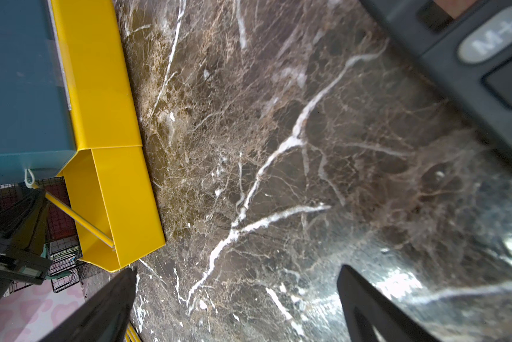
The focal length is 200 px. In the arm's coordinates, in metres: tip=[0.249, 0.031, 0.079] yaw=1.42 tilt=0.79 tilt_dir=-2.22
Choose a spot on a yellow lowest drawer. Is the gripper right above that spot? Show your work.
Yellow lowest drawer: at (107, 179)
Where the gripper would land: (296, 230)
Offset right in the picture ≈ -0.204 m
Offset up in the picture ≈ 0.019 m
Picture right, in the arm's axes = (cos(yaw), sin(yaw)) = (cos(1.42), sin(1.42)) = (0.150, 0.989)
Picture up, in the arm's axes = (-sin(yaw), cos(yaw)) = (-0.989, 0.150)
Move = offset right · picture right + offset up · picture up = -0.204 · (0.150, 0.989) + 0.019 · (-0.989, 0.150) = (-0.049, -0.199) m
Target = tip + move = (0.249, 0.031) + (-0.049, -0.199) = (0.200, -0.168) m
Distance to move = √((-0.049)² + (-0.199)²) = 0.205 m
Lined up (within 0.02 m)? 0.205 ≥ 0.02, so no
